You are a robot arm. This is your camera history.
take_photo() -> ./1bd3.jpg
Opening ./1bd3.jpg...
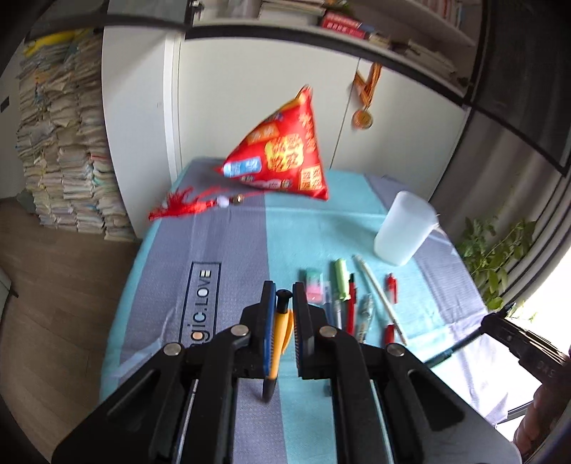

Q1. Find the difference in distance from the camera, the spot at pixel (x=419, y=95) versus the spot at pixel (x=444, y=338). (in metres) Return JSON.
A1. {"result_m": 0.314}

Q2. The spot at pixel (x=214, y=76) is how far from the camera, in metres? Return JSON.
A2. {"result_m": 0.484}

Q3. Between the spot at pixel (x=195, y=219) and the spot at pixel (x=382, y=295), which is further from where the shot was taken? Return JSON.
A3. {"result": "spot at pixel (x=195, y=219)"}

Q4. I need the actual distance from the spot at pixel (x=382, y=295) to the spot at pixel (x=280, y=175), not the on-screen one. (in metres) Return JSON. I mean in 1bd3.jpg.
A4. {"result_m": 0.241}

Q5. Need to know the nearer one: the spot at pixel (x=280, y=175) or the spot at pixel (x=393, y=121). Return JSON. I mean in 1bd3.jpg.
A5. {"result": "spot at pixel (x=280, y=175)"}

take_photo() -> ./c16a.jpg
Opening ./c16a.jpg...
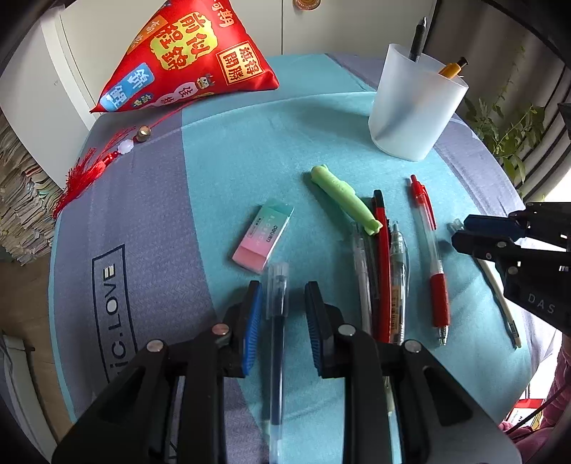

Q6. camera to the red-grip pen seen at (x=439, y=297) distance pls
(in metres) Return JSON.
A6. {"result_m": 0.117}

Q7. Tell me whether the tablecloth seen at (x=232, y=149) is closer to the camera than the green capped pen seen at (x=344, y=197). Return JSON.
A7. {"result": false}

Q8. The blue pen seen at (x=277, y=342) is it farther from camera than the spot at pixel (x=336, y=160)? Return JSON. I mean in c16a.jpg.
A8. {"result": false}

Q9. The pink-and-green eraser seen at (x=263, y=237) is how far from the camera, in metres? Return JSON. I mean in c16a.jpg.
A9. {"result_m": 0.132}

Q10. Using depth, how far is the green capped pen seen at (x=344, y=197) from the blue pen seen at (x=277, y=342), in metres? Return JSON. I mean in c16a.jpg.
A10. {"result_m": 0.101}

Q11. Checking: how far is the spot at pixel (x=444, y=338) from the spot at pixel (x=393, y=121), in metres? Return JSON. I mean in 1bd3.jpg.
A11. {"result_m": 0.676}

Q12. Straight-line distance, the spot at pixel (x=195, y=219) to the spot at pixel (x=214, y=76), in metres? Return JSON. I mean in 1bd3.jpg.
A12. {"result_m": 0.460}

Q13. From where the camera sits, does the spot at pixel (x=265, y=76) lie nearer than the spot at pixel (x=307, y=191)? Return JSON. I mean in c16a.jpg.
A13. {"result": false}

